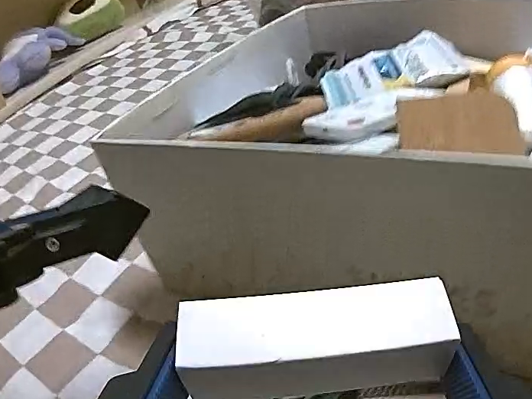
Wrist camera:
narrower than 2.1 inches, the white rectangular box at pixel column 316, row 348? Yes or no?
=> yes
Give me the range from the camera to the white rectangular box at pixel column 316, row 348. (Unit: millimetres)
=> approx. 98 millimetres
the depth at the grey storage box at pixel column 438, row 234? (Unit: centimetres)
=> approx. 16.5 centimetres
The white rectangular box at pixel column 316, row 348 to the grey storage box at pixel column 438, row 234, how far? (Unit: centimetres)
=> approx. 8.3 centimetres
